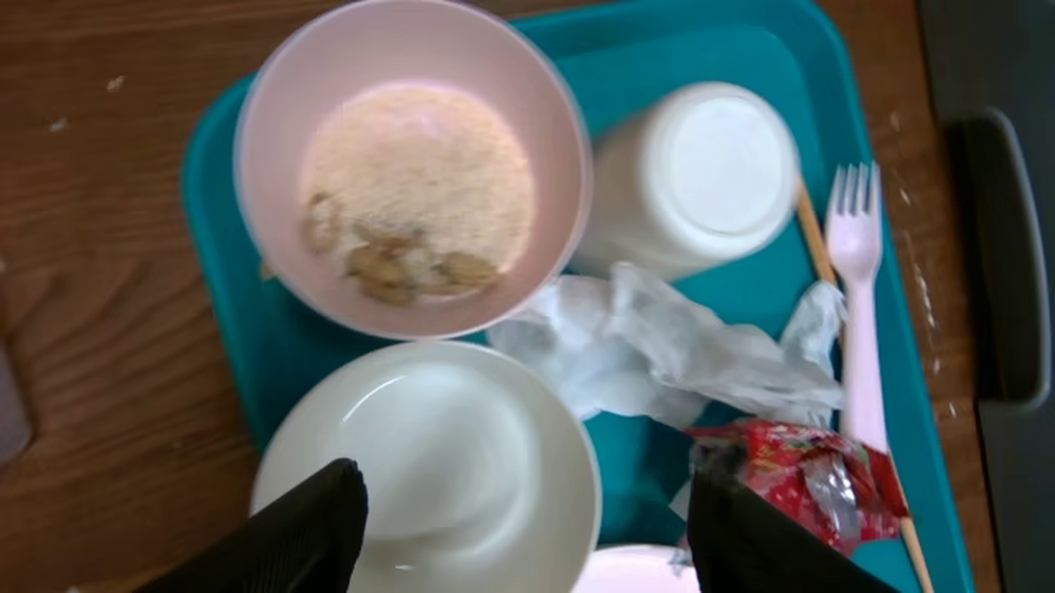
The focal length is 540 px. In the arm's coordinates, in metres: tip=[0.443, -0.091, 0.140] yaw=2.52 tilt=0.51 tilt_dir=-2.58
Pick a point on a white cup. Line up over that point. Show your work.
White cup: pixel (698, 162)
Where the gripper would land: (460, 383)
Error right in the image ~ 0.066 m
Error up in the image ~ 0.078 m
Image right, in the arm's axes = (cos(yaw), sin(yaw)) = (cos(2.52), sin(2.52)) = (-0.813, 0.582)
Image up, in the arm's axes = (-sin(yaw), cos(yaw)) = (-0.582, -0.813)
Move = error right * image right + error up * image up = 0.066 * (-0.813, 0.582) + 0.078 * (-0.582, -0.813) = (-0.099, -0.025) m
Goal = tip + move = (0.443, -0.091) + (-0.099, -0.025) = (0.344, -0.116) m
Length of the move = sqrt((-0.099)**2 + (-0.025)**2) = 0.102 m
Lined up before moving (within 0.02 m)? 0.102 >= 0.02, so no
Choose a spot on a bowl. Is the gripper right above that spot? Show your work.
Bowl: pixel (379, 43)
Where the gripper would land: (460, 383)
Error right in the image ~ -0.033 m
Error up in the image ~ 0.127 m
Image right, in the arm's axes = (cos(yaw), sin(yaw)) = (cos(2.52), sin(2.52)) = (-0.813, 0.582)
Image up, in the arm's axes = (-sin(yaw), cos(yaw)) = (-0.582, -0.813)
Move = error right * image right + error up * image up = -0.033 * (-0.813, 0.582) + 0.127 * (-0.582, -0.813) = (-0.047, -0.122) m
Goal = tip + move = (0.443, -0.091) + (-0.047, -0.122) = (0.396, -0.213) m
Length of the move = sqrt((-0.047)**2 + (-0.122)**2) = 0.131 m
Lined up (within 0.02 m)? 0.131 >= 0.02, so no
